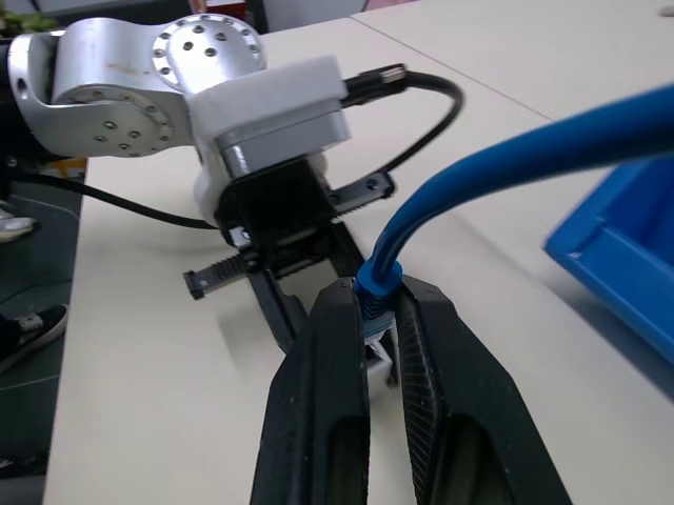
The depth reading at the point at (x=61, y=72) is 18.7 cm.
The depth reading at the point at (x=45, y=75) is 19.5 cm.
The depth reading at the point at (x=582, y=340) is 20.2 cm.
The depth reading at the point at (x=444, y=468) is 6.3 cm.
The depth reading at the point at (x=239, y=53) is 19.1 cm.
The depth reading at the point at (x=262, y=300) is 17.6 cm.
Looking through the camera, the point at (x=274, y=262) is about 18.2 cm away.
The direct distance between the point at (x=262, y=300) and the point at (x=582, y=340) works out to 15.6 cm.
